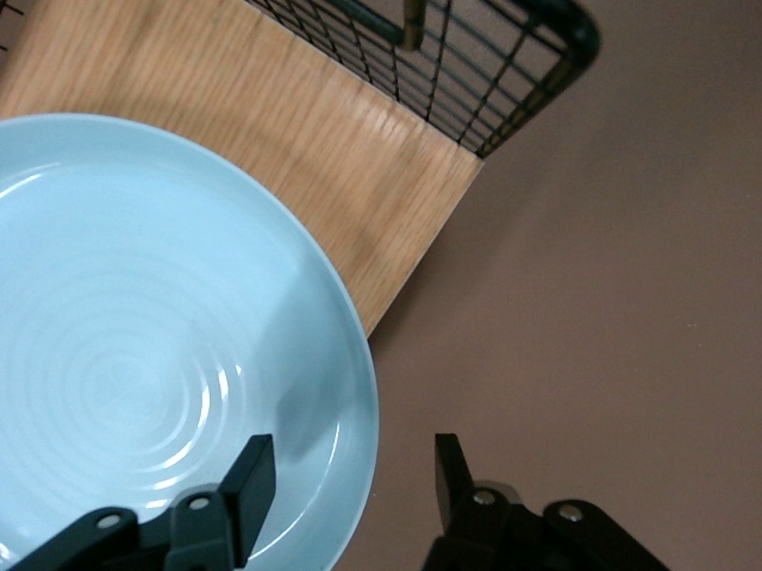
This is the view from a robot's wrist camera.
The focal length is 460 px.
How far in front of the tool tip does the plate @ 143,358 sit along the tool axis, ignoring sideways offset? Approx. 0.7 centimetres
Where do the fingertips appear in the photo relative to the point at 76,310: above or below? Below
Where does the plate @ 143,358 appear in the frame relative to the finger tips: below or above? Above
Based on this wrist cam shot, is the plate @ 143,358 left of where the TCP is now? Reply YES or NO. YES
